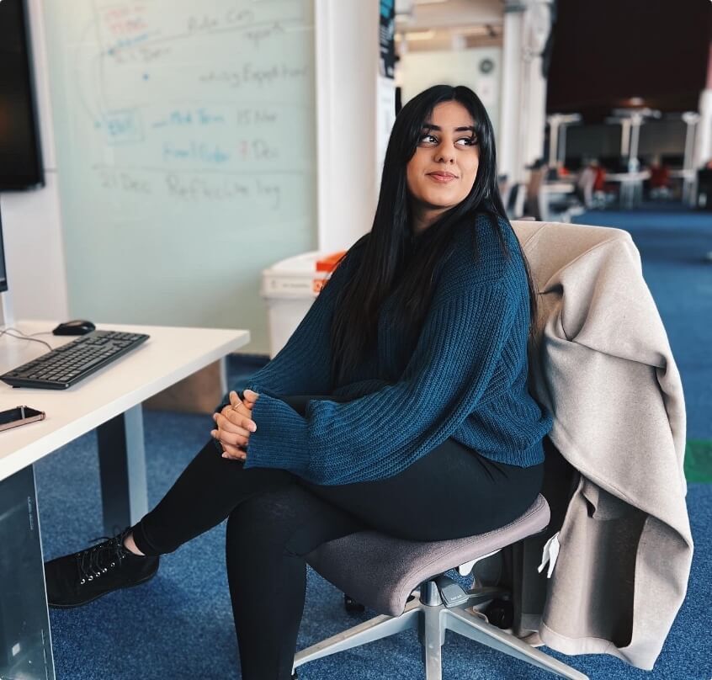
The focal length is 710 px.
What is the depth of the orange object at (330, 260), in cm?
260.5
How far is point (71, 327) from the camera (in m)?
1.733
